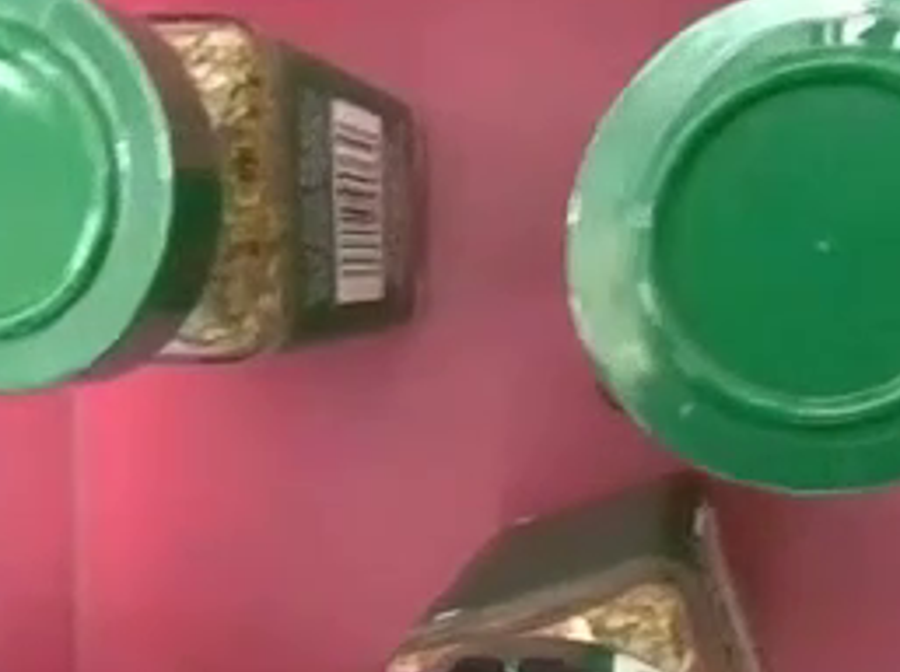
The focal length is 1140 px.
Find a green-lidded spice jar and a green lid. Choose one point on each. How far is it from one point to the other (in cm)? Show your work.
Green-lidded spice jar: at (113, 183), depth: about 11.8 cm
Green lid: at (838, 190), depth: about 9.8 cm
Offset across the image: about 6.9 cm
Depth offset = 11.8 - 9.8 = 2.0 cm
Distance = sqrt(offset across the image^2 + depth offset^2) = sqrt(6.9^2 + 2.0^2) = 7.2 cm
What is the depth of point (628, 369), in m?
0.106
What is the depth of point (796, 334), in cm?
10.2
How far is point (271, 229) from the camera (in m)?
0.148
